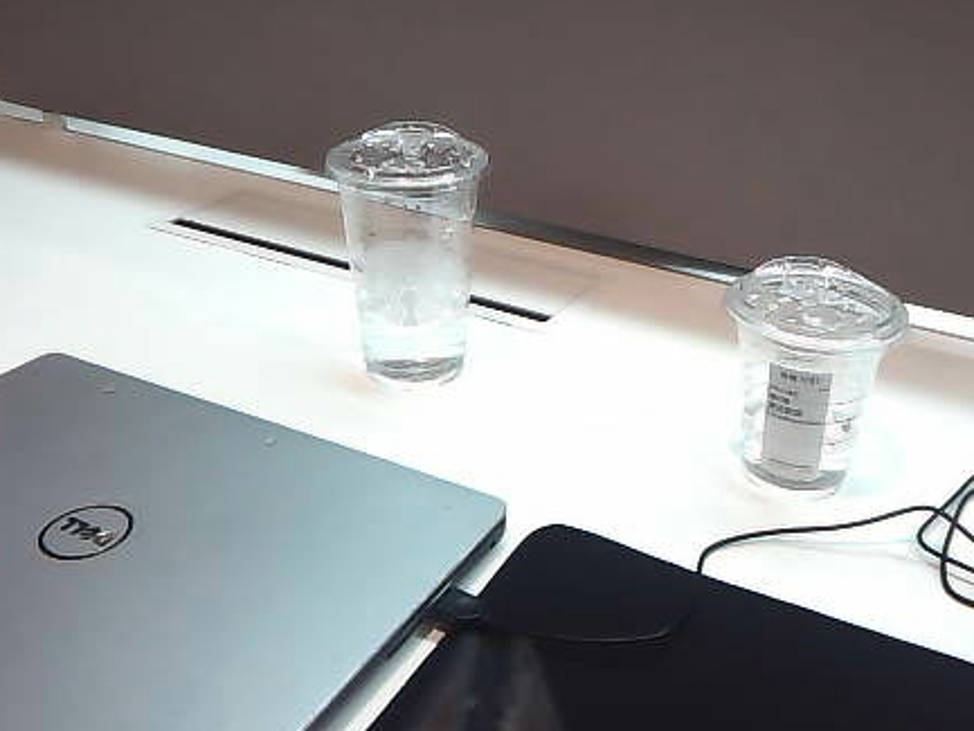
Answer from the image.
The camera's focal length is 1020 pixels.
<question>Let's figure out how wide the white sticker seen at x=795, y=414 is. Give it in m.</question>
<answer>0.030</answer>
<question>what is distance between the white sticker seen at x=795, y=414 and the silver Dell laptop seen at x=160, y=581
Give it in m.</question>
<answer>0.311</answer>
